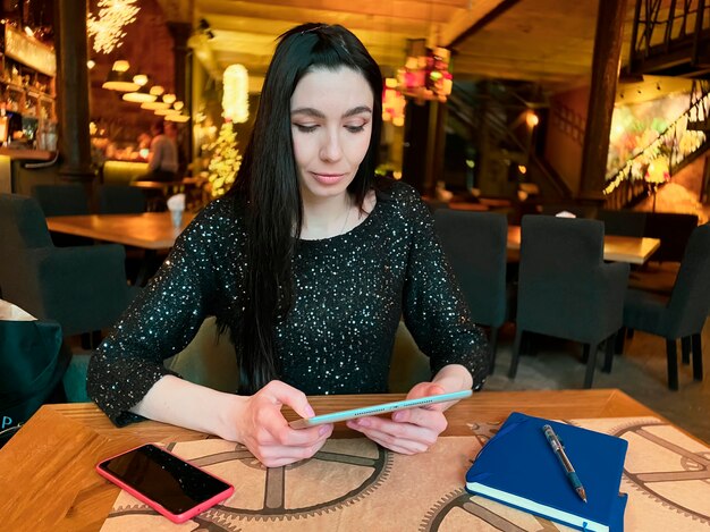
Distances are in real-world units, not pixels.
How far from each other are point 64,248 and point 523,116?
11.0 m

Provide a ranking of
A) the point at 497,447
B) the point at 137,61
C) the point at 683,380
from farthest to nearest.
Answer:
the point at 137,61 → the point at 683,380 → the point at 497,447

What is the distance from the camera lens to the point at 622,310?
131 inches

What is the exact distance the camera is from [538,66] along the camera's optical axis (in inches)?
436

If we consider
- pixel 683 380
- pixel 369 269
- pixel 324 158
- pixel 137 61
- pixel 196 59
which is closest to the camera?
pixel 324 158

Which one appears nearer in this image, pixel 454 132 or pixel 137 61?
pixel 137 61

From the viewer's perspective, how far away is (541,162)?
12391 mm

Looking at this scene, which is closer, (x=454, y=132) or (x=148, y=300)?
(x=148, y=300)

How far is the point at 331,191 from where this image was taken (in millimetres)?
1076

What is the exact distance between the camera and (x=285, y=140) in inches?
41.5

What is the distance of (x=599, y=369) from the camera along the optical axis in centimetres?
361

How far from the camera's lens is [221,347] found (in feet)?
4.20

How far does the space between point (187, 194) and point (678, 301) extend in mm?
7088

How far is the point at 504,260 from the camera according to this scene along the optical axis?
332 cm

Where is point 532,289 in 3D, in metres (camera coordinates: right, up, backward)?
(1.04, -0.14, -3.29)

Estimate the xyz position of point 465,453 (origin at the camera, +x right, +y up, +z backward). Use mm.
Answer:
(171, -290, -873)

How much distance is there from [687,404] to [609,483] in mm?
2851

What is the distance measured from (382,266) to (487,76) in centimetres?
1160

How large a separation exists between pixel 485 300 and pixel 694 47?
466 centimetres

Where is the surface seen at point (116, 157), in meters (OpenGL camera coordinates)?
(-3.27, 1.49, -7.70)

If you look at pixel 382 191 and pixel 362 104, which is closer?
pixel 362 104

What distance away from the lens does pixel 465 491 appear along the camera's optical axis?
30.1 inches

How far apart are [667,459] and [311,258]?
0.74 metres
